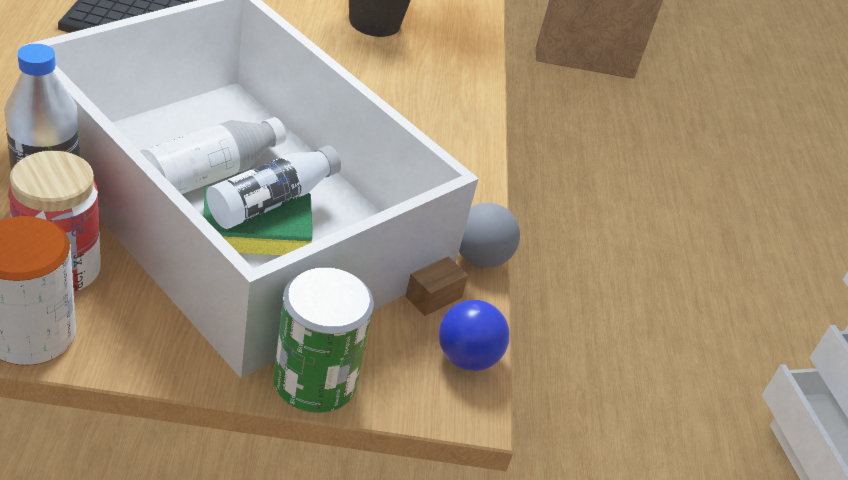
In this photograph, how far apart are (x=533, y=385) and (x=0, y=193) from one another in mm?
1392

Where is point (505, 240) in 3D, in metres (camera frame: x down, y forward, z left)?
(0.000, 1.034, -0.080)

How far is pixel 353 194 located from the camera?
44.10 inches

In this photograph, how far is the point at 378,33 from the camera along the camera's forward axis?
1364 millimetres

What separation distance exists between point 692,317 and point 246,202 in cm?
168.5

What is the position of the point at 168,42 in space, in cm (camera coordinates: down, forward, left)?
(-21.2, 112.3, 27.4)

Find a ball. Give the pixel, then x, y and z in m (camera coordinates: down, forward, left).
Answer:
(489, 235), at (-0.004, 1.029, -0.064)

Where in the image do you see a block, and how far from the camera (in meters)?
[436,285], 0.998 meters

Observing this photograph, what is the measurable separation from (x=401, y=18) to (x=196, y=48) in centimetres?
31.5

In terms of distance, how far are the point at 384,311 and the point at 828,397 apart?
57.98 inches

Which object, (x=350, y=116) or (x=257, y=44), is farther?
(x=257, y=44)

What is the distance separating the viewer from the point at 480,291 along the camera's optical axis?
104.9cm

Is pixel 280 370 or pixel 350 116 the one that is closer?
pixel 280 370

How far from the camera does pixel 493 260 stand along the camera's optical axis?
104.1 centimetres

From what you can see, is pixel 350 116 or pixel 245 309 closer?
pixel 245 309

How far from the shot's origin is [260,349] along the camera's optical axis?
2.978 feet

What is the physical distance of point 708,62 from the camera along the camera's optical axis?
3359 mm

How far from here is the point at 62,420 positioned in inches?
76.51

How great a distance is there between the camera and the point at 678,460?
2.131 meters
